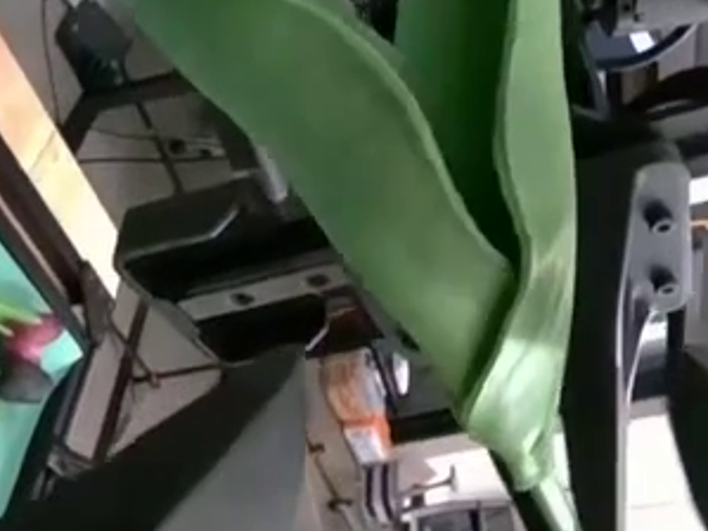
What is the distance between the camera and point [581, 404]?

5.2 inches

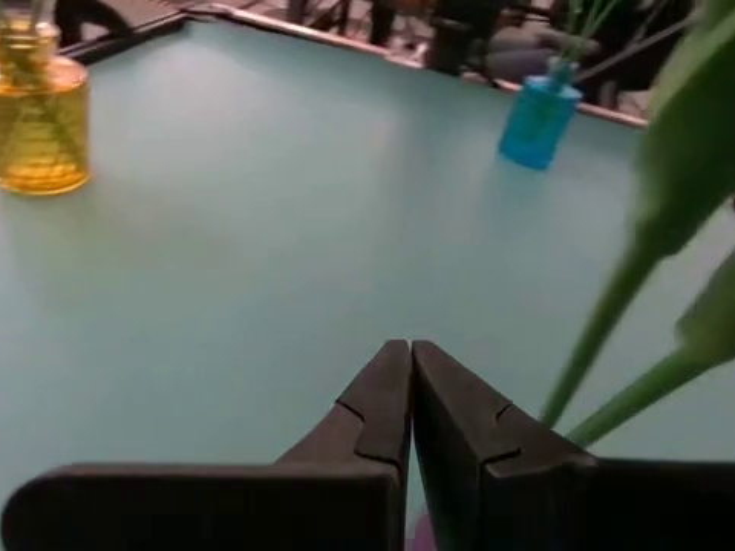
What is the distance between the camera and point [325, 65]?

26.3 inches

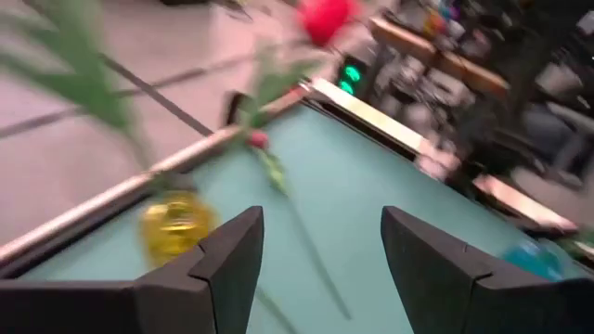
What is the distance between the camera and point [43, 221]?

46.7 inches

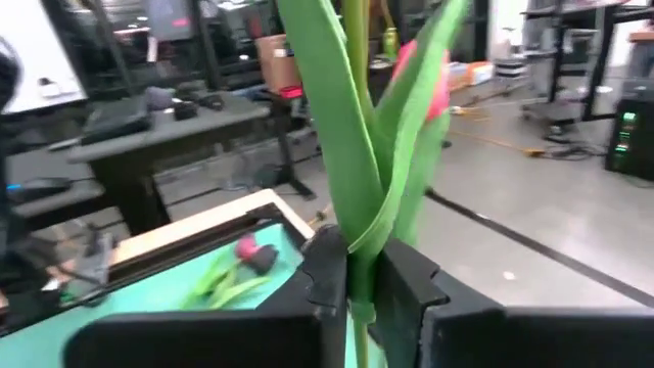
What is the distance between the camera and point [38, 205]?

27.9 inches

